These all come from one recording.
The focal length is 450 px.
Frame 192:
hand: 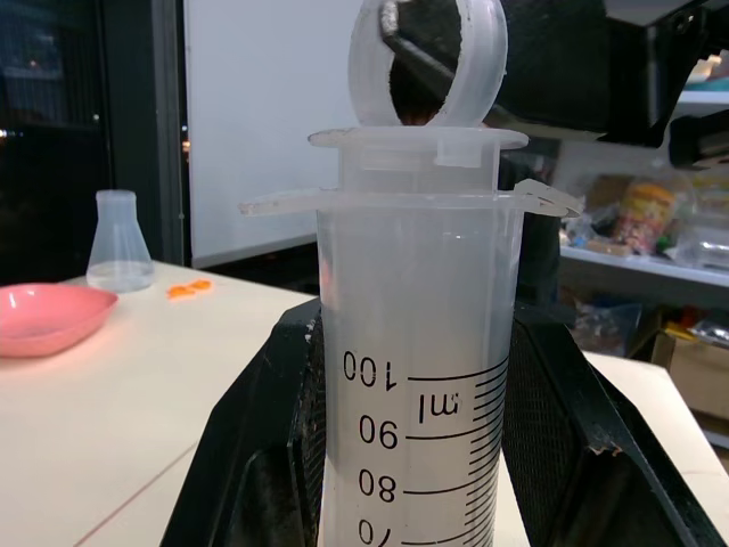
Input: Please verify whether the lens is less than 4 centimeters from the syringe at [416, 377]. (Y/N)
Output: N.
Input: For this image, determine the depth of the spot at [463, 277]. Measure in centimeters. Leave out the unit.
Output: 7.1
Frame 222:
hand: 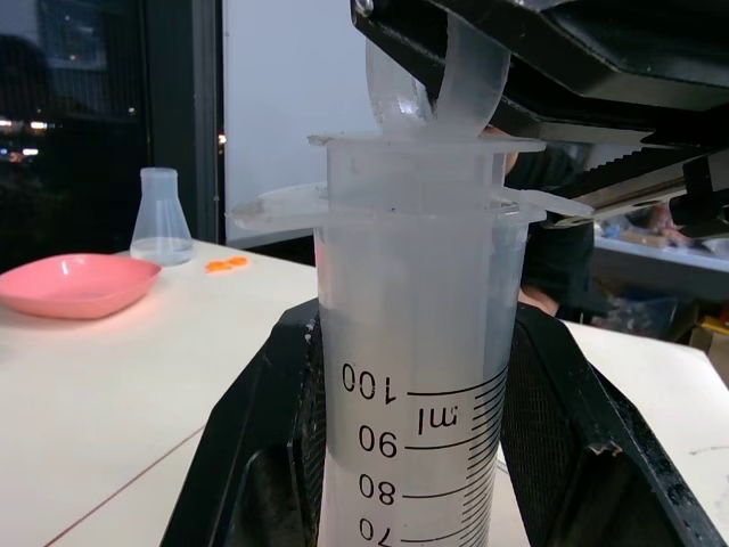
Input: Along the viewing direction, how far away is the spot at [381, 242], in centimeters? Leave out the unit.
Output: 6.9
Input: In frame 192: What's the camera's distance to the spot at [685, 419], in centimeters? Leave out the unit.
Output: 45.0
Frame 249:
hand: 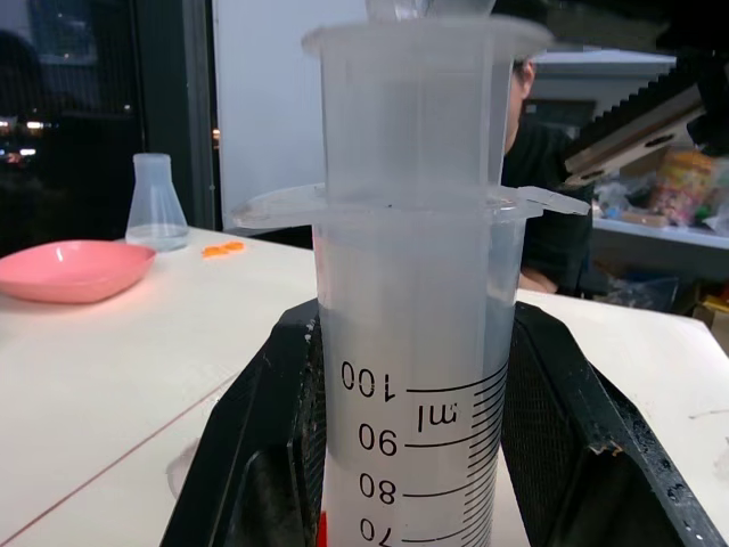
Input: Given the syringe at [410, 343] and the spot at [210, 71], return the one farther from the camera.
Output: spot at [210, 71]
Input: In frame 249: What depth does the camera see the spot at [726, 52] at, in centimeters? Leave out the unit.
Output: 8.8
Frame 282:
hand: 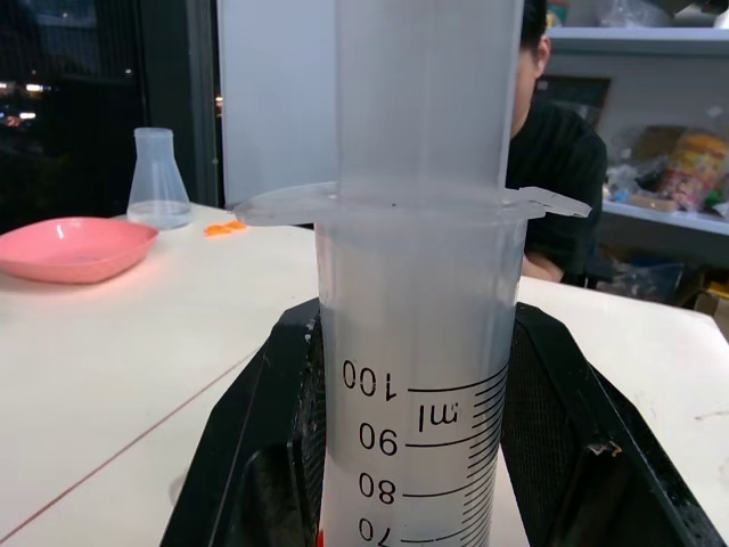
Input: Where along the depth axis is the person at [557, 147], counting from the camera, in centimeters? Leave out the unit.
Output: 87.2
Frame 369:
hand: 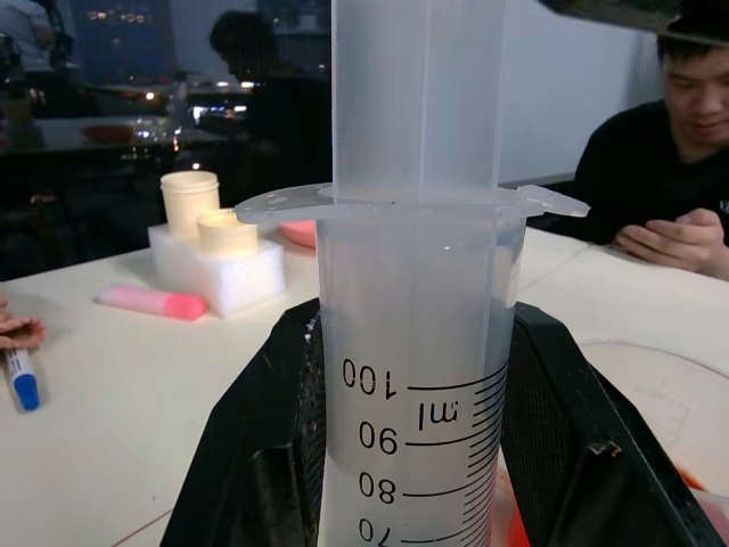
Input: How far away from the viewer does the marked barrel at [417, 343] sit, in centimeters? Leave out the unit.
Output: 7.1
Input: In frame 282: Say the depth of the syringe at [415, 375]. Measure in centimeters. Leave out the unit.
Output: 7.2
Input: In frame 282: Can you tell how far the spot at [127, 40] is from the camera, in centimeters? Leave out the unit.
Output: 109.1
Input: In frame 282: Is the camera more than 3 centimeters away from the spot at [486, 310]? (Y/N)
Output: Y.
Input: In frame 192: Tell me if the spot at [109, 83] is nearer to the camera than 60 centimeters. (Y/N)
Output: N.
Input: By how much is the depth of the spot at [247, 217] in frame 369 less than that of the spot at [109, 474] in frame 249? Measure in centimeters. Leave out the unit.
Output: 18.1
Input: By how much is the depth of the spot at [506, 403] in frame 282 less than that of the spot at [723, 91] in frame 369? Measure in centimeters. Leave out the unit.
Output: 59.1
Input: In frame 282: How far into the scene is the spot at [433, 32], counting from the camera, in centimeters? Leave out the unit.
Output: 6.4
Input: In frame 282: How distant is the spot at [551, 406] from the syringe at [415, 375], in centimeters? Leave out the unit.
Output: 2.1
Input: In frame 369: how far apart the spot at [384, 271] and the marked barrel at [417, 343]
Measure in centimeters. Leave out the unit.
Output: 1.3
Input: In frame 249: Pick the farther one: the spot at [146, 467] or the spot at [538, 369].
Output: spot at [146, 467]
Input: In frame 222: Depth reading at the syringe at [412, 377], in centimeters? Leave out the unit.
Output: 7.2
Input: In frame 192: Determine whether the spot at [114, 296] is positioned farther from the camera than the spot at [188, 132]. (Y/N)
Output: N.
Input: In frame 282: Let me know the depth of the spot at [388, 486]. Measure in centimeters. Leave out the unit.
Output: 7.8
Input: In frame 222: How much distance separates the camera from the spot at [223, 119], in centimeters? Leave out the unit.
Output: 104.0
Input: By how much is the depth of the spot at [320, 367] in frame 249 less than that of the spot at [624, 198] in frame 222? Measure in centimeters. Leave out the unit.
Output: 2.5
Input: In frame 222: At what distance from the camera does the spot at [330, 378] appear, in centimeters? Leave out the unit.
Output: 8.1
